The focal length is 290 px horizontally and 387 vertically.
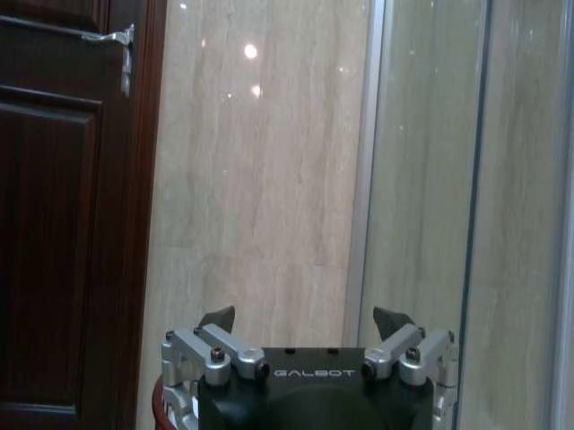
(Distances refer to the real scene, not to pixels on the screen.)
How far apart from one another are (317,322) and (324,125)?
14.07 inches

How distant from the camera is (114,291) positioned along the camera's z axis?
0.77 m

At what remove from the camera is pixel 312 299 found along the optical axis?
69.9 centimetres

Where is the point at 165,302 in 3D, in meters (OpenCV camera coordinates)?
(-0.291, 0.140, 0.670)

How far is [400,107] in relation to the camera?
1.857 feet

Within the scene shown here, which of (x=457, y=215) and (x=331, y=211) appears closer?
(x=457, y=215)

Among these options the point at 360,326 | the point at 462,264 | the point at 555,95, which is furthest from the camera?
the point at 360,326

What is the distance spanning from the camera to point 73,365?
75.8 cm

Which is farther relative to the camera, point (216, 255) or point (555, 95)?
point (216, 255)

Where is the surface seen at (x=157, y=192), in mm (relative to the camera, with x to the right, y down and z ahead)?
(-311, -53, 673)

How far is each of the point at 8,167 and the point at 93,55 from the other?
1.003ft

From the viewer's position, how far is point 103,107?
75.8 centimetres

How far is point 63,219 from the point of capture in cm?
75.5

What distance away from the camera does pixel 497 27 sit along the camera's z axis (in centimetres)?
34.1

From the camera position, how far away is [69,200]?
0.76 meters

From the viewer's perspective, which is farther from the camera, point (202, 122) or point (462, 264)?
point (202, 122)

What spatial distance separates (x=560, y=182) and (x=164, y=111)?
2.314 ft

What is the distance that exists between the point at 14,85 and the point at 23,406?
62.4 centimetres

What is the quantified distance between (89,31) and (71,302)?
1.765 ft

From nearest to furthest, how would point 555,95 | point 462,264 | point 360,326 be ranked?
point 555,95 → point 462,264 → point 360,326

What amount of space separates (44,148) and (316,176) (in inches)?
27.94

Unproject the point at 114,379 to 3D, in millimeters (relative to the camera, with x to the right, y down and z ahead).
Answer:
(-397, 265, 645)

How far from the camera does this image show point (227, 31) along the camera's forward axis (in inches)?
27.04
